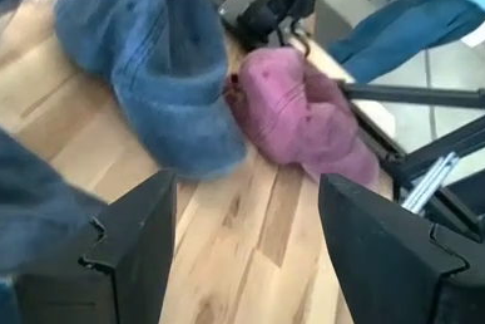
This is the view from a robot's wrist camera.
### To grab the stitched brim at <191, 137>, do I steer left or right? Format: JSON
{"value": "left"}

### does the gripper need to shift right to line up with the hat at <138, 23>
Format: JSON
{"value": false}

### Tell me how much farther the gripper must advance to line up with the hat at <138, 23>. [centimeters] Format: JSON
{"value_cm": 31.0}

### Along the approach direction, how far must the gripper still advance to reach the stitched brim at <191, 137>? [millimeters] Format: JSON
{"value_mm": 308}

